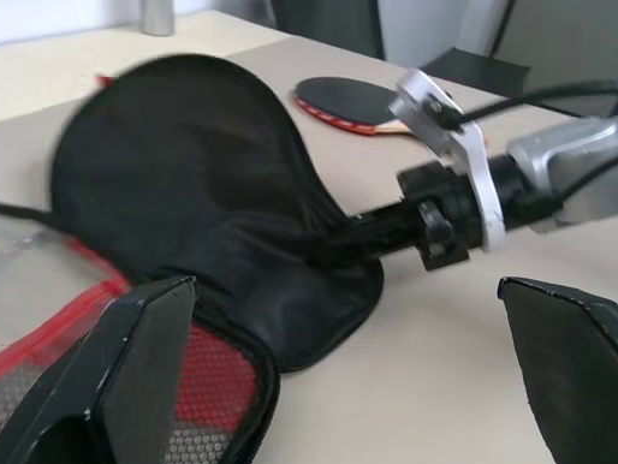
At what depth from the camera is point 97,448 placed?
5.8 cm

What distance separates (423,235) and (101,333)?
0.22m

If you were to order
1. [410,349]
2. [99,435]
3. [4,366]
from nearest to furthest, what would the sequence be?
[99,435], [4,366], [410,349]

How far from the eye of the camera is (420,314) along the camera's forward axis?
0.31 metres

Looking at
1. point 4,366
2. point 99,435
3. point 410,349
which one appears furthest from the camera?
point 410,349

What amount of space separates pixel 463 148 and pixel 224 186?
0.585 feet

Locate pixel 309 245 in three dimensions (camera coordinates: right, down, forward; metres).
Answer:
(0.000, 0.010, 0.334)

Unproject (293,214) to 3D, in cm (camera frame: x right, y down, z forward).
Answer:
(-1.1, -1.3, 35.2)

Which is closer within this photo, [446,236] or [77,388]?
[77,388]

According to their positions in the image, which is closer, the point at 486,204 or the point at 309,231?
the point at 486,204

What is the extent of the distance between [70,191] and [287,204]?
15.5cm

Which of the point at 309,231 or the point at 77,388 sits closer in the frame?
the point at 77,388

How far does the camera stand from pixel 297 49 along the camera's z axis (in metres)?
0.81

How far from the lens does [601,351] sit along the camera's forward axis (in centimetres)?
7.0

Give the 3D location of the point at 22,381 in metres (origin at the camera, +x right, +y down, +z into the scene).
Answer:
(-0.139, 0.072, 0.222)

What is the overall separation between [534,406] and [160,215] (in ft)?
0.95

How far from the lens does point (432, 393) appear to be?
260 mm

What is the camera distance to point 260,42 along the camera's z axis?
2.649 feet

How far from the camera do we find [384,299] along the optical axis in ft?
1.04

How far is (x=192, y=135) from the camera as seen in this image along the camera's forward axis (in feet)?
1.19

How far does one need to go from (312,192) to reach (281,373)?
0.15 m

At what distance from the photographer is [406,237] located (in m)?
0.29

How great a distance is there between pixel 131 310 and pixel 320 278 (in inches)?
9.77
